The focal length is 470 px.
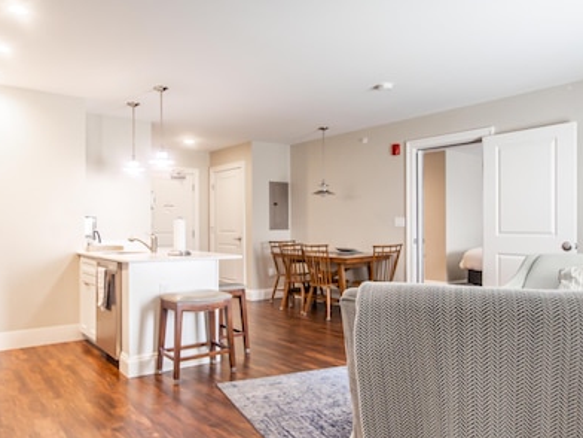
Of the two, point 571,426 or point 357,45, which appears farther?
point 357,45

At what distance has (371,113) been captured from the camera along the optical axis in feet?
18.3

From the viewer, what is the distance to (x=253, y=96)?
4676mm

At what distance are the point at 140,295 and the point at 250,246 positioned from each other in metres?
3.63

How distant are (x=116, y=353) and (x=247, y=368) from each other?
1045mm

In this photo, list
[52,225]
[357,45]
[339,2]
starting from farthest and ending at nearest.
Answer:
1. [52,225]
2. [357,45]
3. [339,2]

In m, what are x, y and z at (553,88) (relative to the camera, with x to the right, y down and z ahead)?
(2.46, -1.22, 4.50)

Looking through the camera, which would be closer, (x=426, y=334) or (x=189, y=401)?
(x=426, y=334)

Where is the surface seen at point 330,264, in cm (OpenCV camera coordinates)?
(49, 57, 585)

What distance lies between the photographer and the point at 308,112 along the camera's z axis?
543 centimetres

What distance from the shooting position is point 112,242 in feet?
17.3

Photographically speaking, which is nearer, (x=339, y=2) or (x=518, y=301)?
(x=518, y=301)

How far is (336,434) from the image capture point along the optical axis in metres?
2.45

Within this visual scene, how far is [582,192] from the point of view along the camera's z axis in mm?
4318

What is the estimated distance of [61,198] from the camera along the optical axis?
14.6 feet

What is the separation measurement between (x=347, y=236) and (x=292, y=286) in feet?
3.52

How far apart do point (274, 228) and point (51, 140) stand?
3.66 m

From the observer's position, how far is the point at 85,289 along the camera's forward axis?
4.32m

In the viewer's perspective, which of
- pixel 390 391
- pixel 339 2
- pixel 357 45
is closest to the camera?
pixel 390 391

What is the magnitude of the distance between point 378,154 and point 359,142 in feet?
1.35

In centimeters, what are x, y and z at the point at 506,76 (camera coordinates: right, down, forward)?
(188, -124, 420)

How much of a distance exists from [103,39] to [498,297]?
10.4 ft

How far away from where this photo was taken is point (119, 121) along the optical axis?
5507 mm
